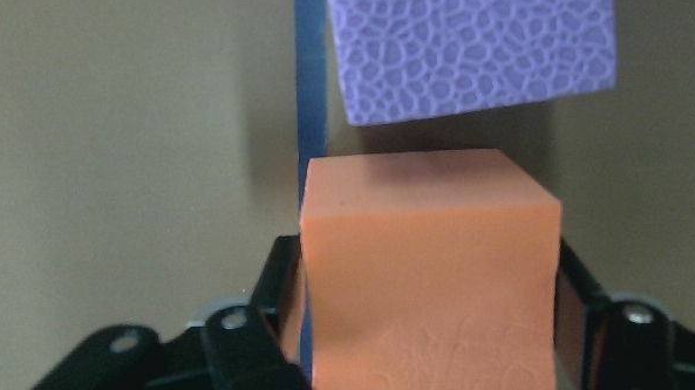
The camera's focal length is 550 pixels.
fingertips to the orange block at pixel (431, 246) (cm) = 4
